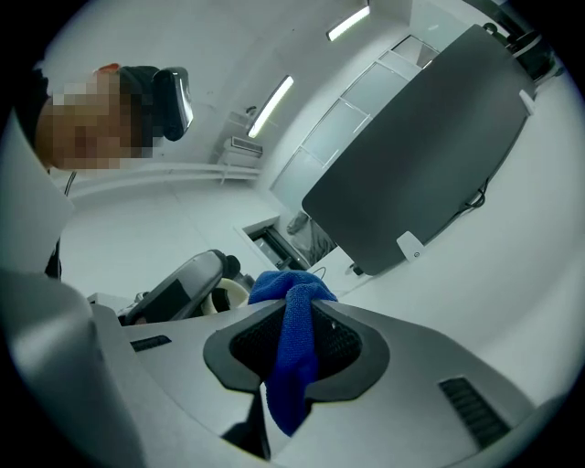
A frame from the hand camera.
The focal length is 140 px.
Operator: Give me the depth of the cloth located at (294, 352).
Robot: ~0.071 meters
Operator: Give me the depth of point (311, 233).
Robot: ~1.445 meters
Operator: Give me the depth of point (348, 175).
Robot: ~0.245 meters
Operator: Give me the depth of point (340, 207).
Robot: ~0.271 meters
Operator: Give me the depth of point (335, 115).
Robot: ~1.996 meters
